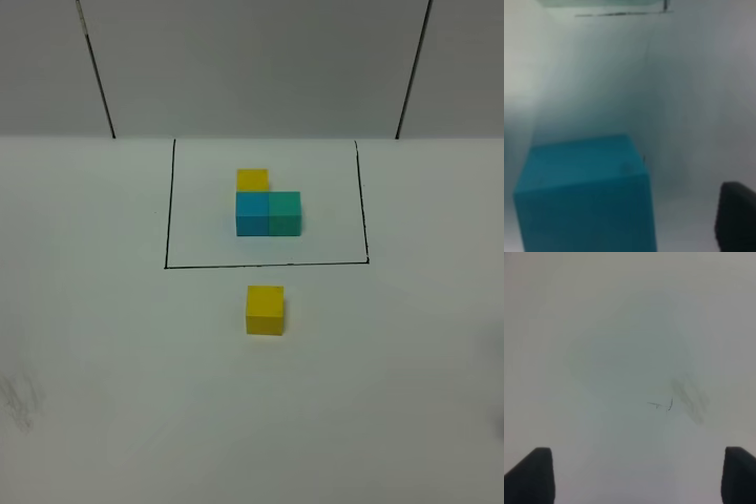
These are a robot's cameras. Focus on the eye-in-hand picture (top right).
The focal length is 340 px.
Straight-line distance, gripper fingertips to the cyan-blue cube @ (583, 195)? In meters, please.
0.019 m
